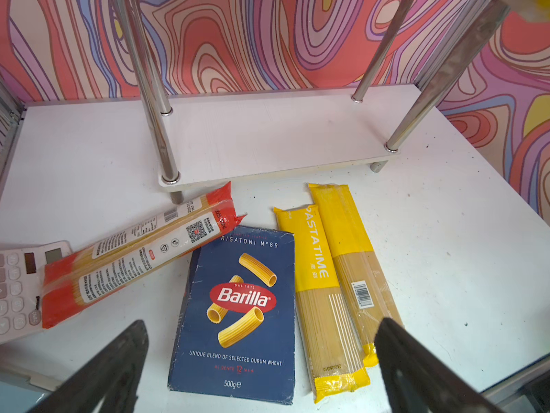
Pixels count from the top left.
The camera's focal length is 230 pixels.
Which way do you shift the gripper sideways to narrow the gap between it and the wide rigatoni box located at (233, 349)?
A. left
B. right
A

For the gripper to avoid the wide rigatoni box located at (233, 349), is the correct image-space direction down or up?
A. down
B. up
B

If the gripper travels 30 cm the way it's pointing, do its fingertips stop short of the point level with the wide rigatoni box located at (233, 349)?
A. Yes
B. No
B

